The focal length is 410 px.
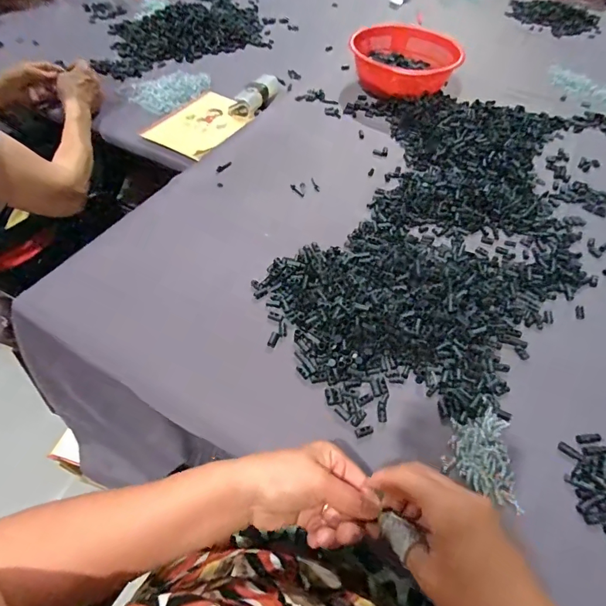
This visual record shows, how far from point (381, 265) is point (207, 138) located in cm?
45.4

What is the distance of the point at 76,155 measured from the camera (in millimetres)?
706

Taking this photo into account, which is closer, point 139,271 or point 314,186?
point 139,271

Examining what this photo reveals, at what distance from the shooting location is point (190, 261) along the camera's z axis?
59.0 centimetres

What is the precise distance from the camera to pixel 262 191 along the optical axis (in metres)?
0.678

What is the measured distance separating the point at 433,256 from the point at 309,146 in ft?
1.169

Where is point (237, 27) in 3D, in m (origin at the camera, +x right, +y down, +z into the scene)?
(-0.183, -0.769, 1.146)

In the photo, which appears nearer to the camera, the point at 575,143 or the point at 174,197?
the point at 174,197

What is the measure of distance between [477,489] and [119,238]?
0.546m

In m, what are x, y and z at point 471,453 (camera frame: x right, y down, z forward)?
(0.176, 0.157, 0.428)

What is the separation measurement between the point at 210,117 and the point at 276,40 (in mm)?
487

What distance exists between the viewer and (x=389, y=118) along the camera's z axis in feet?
2.789

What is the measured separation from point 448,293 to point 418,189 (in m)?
0.242

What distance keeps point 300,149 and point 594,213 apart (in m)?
0.526

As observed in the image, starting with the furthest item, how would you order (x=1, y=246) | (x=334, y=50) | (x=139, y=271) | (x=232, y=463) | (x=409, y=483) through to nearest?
(x=334, y=50) > (x=1, y=246) > (x=139, y=271) > (x=232, y=463) > (x=409, y=483)

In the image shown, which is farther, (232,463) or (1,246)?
(1,246)

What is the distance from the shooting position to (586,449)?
0.441 m

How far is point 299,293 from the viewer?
1.754 feet

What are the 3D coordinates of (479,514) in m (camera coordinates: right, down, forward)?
(0.115, 0.138, 0.267)

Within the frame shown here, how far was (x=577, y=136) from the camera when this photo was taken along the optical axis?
865 millimetres

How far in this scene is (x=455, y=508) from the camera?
27.0 centimetres

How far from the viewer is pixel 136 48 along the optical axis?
1037mm

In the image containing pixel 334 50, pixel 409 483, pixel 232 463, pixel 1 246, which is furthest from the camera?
pixel 334 50
